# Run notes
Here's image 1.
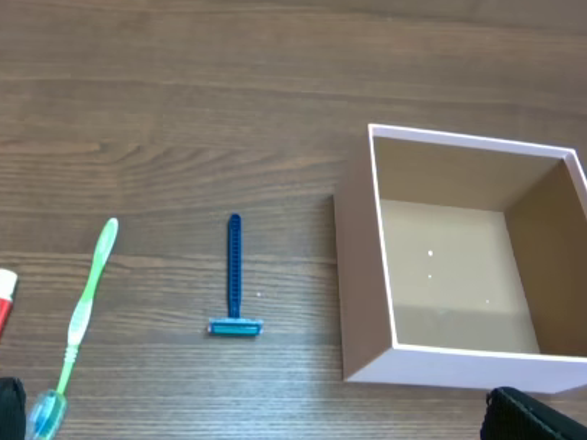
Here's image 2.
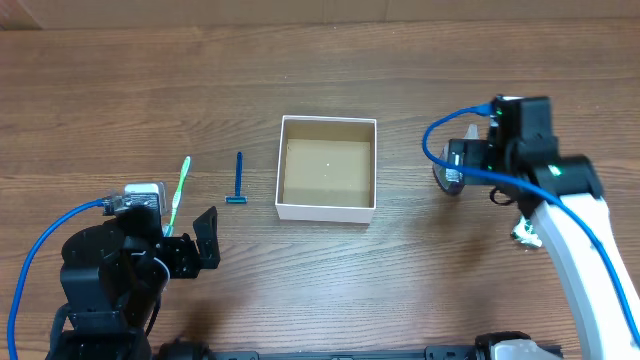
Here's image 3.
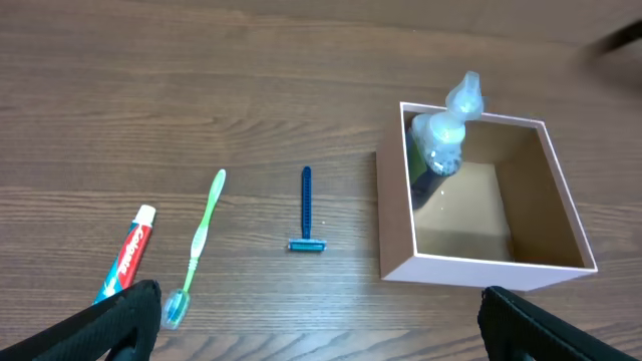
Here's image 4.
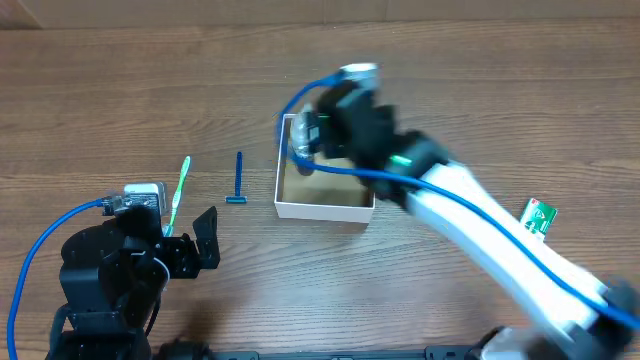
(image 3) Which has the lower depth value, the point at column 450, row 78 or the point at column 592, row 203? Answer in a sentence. The point at column 592, row 203 is closest.
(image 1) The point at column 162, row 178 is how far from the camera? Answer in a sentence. It's 44.3 cm away.
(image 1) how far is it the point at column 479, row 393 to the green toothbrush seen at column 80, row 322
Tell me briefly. Roughly 33.4 cm in a straight line.
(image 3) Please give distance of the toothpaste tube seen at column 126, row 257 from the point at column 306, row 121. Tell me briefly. About 28.5 cm apart.
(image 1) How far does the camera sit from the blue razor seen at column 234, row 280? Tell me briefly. 39.9 cm, roughly.
